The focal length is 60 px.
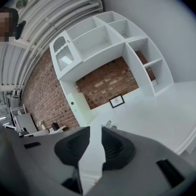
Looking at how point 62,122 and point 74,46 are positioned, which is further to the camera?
point 62,122

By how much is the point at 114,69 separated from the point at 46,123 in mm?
1832

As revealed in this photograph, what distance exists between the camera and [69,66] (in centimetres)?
44.1

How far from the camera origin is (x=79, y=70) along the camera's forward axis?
53.7 centimetres

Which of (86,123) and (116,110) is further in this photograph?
(116,110)

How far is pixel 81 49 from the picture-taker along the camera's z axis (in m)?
0.59

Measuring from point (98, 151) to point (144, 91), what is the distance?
63.4cm

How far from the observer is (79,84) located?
2.585ft

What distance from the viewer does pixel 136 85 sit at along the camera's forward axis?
2.142 ft

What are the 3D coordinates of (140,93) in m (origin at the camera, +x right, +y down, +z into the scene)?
(0.491, -0.056, 0.580)

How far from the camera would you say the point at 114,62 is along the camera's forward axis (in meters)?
0.67

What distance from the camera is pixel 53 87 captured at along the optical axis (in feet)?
2.92

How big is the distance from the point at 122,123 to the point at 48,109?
4.567 ft

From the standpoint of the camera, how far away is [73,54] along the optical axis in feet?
1.38

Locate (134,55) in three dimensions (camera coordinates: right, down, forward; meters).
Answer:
(0.298, -0.342, 0.357)

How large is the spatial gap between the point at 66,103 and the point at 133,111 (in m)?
0.92

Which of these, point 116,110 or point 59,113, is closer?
point 116,110
